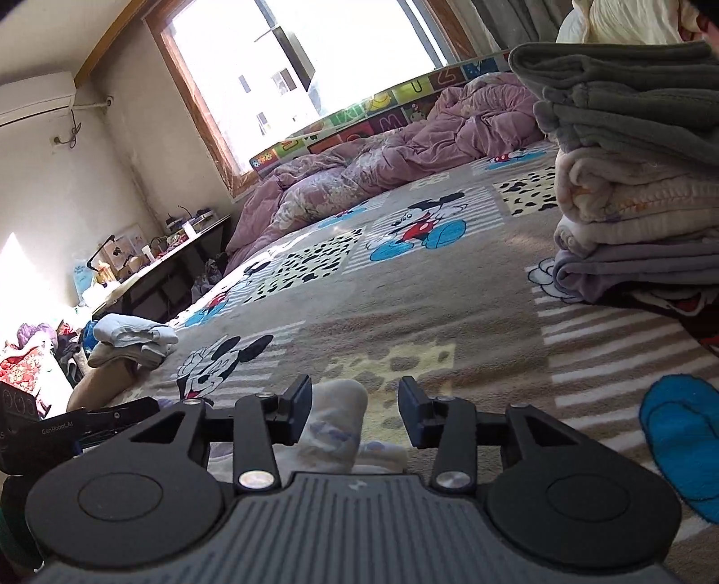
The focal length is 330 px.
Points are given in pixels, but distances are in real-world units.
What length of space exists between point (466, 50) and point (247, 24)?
1.237 m

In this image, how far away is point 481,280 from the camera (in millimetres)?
380

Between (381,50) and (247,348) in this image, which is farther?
(381,50)

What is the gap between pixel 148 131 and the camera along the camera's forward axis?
1780 millimetres

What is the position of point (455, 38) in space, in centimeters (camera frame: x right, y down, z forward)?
(46.5, -122.3, 122.3)

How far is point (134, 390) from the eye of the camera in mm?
582

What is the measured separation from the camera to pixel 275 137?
172.1 centimetres

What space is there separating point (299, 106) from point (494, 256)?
1625mm

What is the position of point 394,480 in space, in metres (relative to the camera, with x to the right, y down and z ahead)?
(0.006, 0.033, 0.052)

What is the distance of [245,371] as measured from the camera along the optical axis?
1.413ft

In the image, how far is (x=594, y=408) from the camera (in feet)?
0.556

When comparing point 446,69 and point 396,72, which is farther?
point 396,72

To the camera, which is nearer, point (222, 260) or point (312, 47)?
point (312, 47)

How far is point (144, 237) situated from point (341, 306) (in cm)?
215.6

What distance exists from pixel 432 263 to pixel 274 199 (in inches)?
49.13

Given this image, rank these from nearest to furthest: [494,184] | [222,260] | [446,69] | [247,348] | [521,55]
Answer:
1. [521,55]
2. [247,348]
3. [494,184]
4. [446,69]
5. [222,260]

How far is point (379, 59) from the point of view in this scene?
1423mm

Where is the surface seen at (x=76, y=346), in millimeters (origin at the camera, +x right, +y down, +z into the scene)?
(-1228, 225, 1050)

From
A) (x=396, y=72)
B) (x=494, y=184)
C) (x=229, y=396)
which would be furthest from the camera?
(x=396, y=72)

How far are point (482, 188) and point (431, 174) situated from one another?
1.666 ft

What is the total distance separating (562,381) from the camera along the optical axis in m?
0.204

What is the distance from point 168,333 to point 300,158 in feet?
3.887

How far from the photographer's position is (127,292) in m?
1.234
